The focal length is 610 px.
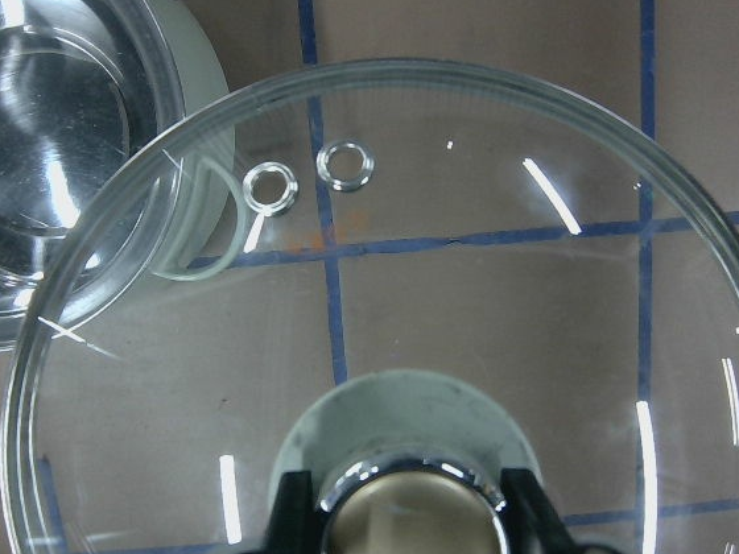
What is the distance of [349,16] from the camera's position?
426mm

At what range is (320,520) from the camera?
0.133 meters

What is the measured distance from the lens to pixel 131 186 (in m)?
0.190

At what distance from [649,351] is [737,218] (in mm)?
116

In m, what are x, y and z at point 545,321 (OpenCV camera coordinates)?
(0.133, 0.033, 0.465)

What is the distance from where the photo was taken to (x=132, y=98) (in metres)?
0.390

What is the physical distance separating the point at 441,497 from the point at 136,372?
0.327 m

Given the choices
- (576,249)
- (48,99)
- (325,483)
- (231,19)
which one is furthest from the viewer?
(576,249)

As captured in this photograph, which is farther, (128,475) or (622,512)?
(622,512)

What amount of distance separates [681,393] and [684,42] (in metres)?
0.253

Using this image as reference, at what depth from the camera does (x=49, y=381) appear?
19.9 cm

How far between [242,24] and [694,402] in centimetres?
42.6

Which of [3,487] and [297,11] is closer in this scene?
[3,487]

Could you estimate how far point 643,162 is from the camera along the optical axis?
0.193 m

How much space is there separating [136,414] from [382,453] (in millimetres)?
326

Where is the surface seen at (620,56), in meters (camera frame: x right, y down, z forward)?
(0.176, -0.155, 0.433)

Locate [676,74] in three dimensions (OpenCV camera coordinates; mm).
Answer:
(216, -143, 436)

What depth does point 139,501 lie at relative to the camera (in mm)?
421

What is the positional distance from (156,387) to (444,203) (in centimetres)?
23.8

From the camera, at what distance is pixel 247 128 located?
19.3 centimetres

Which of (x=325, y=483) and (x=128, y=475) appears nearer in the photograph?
(x=325, y=483)

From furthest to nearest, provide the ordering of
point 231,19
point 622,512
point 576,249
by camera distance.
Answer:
point 622,512 > point 576,249 > point 231,19

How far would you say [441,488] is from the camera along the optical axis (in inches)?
5.21
